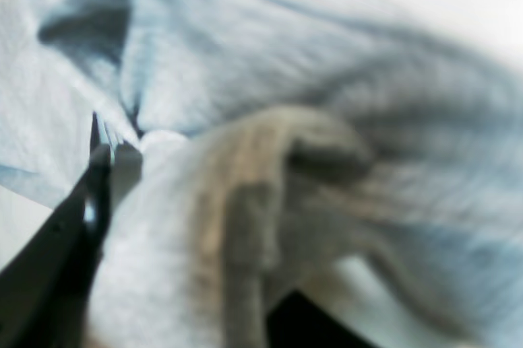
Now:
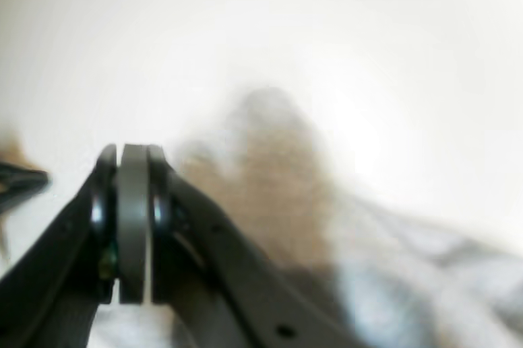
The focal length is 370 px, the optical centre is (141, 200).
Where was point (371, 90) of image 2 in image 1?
out of view
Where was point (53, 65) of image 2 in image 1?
out of view
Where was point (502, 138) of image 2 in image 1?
out of view
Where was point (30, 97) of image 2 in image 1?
out of view
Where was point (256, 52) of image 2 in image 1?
out of view
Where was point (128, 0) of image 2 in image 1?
out of view
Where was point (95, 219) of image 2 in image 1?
on the gripper
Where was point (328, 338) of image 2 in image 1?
on the gripper
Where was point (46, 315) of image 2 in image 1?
on the gripper
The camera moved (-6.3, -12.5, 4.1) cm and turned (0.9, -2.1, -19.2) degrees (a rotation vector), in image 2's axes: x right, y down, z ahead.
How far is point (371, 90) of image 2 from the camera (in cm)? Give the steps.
In image 1: out of view, so can't triangulate
Depth by eye ≈ 20.3 cm
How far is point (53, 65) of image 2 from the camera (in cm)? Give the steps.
In image 1: out of view, so can't triangulate
Depth by eye ≈ 40.5 cm
